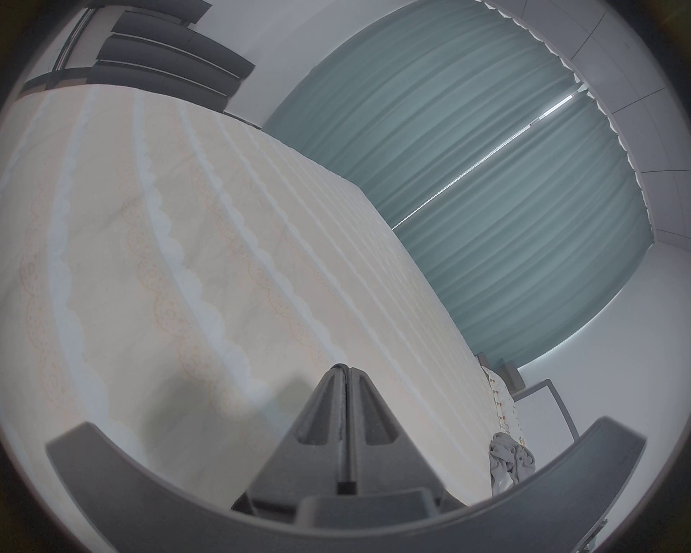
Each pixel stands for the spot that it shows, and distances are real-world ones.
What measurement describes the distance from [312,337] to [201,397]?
9.8 cm

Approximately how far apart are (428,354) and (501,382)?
1.17 m

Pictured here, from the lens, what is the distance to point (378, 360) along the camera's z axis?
21.1 centimetres

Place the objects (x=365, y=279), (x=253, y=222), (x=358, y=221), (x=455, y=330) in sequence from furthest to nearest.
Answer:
1. (x=455, y=330)
2. (x=358, y=221)
3. (x=365, y=279)
4. (x=253, y=222)

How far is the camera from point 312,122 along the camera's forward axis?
1.32 metres

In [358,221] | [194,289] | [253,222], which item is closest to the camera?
[194,289]

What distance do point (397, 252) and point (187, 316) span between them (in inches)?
29.24

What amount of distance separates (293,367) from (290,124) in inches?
78.46

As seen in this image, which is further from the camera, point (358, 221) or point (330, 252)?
point (358, 221)

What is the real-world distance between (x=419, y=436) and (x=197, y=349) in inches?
9.99

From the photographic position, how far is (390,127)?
3.727 ft

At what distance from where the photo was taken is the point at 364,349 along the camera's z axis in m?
0.20

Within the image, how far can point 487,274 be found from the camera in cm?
116.7

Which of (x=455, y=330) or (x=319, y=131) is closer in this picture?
(x=455, y=330)

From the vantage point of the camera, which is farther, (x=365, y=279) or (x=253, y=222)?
(x=365, y=279)

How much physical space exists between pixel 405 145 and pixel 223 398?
1548 mm

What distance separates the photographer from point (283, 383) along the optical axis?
0.11 meters

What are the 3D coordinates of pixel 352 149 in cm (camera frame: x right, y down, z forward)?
(6.0, -98.6, 128.2)

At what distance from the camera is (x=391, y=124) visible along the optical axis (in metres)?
1.12

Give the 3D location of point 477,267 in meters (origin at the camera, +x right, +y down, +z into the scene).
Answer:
(0.972, -0.064, 1.183)

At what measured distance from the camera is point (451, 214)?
1.17 meters

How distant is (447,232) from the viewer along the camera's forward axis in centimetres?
120.8

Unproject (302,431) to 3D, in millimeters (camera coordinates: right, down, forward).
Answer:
(-14, 52, 50)
